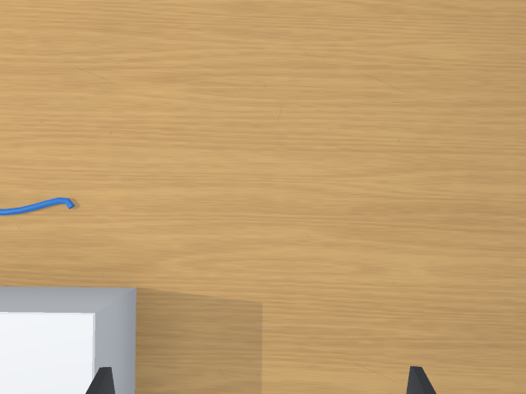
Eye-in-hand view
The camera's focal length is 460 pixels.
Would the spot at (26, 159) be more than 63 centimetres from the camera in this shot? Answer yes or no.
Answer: No
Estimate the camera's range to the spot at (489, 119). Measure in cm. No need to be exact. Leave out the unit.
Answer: 28
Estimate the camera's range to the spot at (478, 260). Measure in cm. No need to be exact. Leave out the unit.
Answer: 27
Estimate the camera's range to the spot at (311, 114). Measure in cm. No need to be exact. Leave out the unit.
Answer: 28
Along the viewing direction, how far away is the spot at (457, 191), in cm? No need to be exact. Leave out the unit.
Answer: 27
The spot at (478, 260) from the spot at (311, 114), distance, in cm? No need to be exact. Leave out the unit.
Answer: 13
